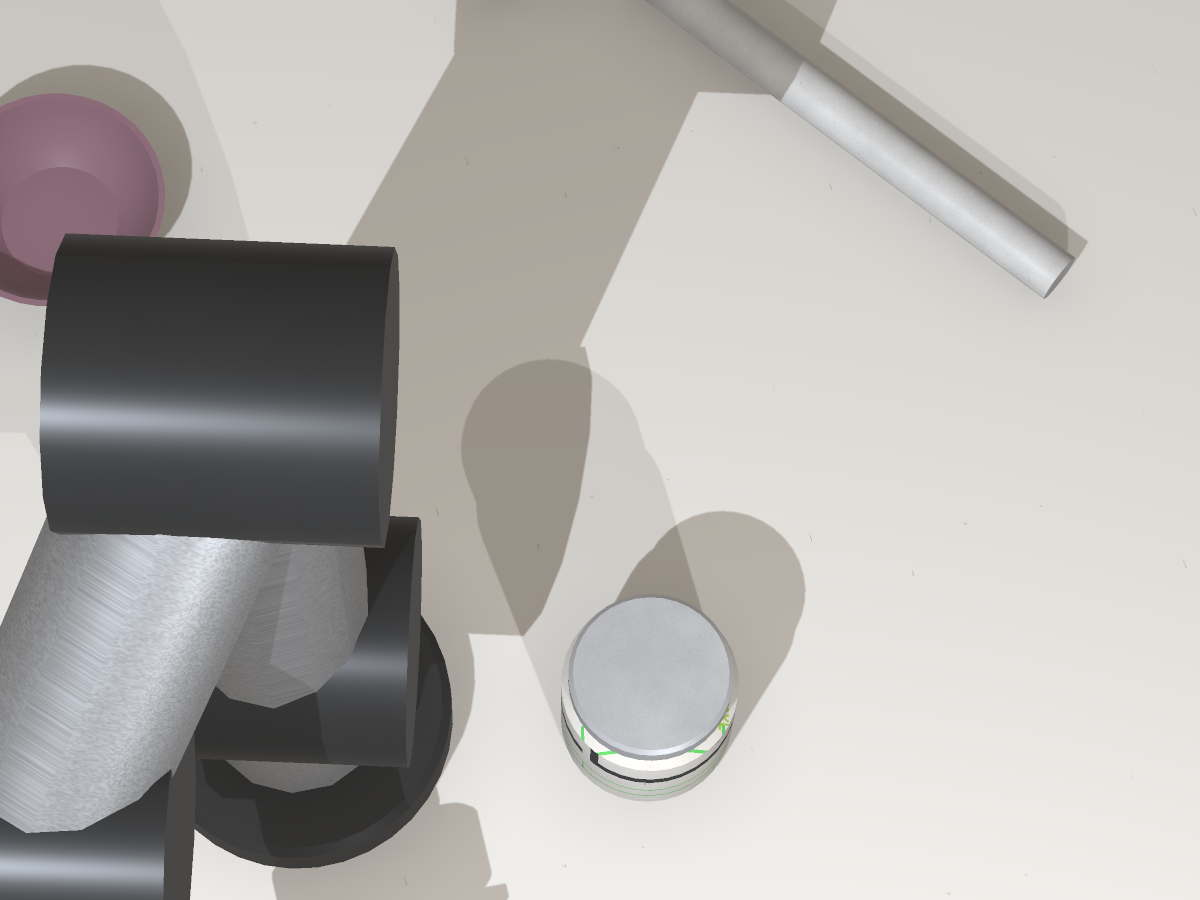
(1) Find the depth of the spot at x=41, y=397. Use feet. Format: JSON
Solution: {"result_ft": 4.4}
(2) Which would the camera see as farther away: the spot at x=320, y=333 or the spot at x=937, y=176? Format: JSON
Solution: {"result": "spot at x=937, y=176"}
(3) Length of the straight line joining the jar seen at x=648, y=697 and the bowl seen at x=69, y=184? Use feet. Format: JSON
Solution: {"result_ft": 1.3}
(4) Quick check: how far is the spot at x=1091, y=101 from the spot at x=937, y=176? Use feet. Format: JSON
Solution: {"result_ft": 0.3}
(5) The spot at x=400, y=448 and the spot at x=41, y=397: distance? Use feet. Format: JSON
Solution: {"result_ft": 1.7}
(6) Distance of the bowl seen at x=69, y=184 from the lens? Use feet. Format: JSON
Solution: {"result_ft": 6.2}
